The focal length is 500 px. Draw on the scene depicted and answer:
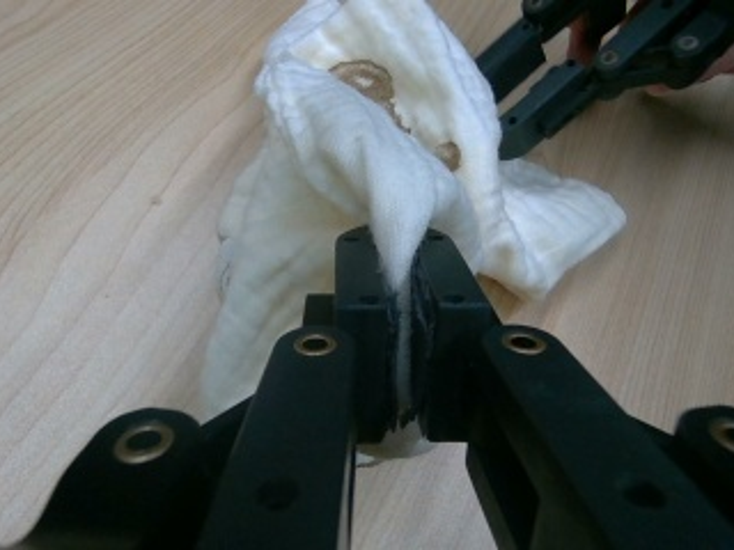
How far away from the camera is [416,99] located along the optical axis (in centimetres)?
16.1

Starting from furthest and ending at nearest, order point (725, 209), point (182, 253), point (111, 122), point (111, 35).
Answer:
point (725, 209), point (111, 35), point (111, 122), point (182, 253)

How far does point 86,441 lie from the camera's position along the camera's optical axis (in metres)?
0.141

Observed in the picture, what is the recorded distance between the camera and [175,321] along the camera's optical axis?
0.164 m

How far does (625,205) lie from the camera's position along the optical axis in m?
0.236

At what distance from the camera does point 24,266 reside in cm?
16.1

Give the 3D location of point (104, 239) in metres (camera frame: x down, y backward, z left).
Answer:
(-0.012, -0.172, 0.092)

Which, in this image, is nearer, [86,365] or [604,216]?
[86,365]

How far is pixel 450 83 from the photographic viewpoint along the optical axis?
0.152 meters

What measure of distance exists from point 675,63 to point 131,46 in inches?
8.65

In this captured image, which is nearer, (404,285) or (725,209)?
(404,285)

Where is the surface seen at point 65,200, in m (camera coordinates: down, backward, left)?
(-0.027, -0.175, 0.109)

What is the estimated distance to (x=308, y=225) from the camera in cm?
12.7

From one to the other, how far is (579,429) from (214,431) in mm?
45

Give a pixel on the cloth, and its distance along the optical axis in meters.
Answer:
[395,244], 0.098 meters

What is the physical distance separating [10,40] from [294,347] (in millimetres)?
220

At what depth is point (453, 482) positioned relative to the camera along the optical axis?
0.522 ft

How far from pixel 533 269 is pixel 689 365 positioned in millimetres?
81
